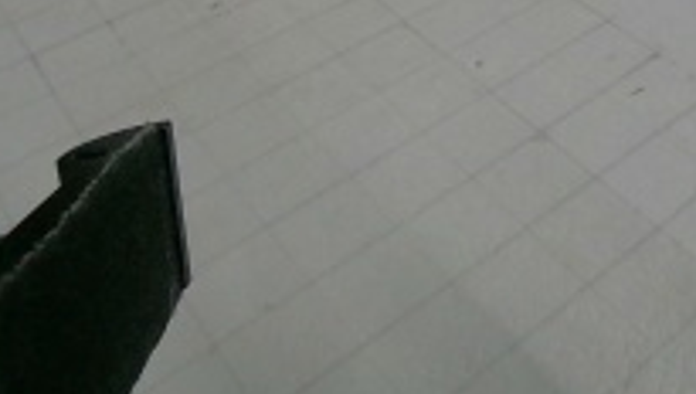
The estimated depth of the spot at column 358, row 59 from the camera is 21cm.
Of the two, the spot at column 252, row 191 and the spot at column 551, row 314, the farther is the spot at column 252, row 191.
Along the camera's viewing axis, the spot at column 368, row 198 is 18cm out.
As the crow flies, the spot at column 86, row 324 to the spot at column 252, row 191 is 11cm.
